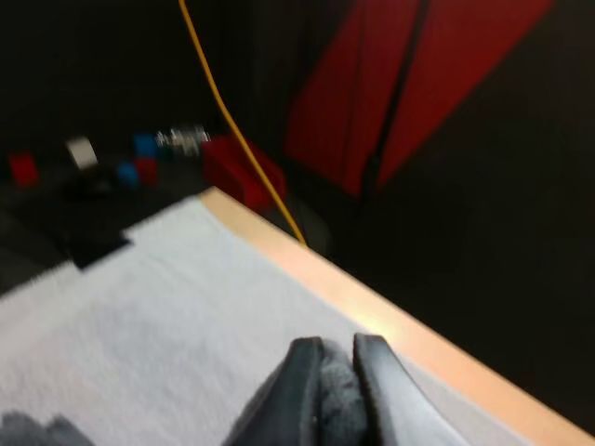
Of the counter at <372, 308> and the point at <110, 116>, the shallower in depth is the counter at <372, 308>.
Between the point at <146, 78> and the point at <477, 77>, the object deeper in the scene is the point at <146, 78>.
The Euclidean distance from the point at <110, 116> to the counter at <372, 308> measures 73.3 cm.
The point at <550, 168> lies at roughly 88.3 cm from the camera.
From where the picture was taken, the point at <542, 315> is about 95.8 cm away.
The estimated depth of the point at <320, 308> from the camera is 65.4 cm.
A string stretched from the point at <146, 78> to the point at <294, 335> would measure 75.0 cm.
The point at <320, 308> lies at a distance from the point at <550, 168> of about 46.8 cm.
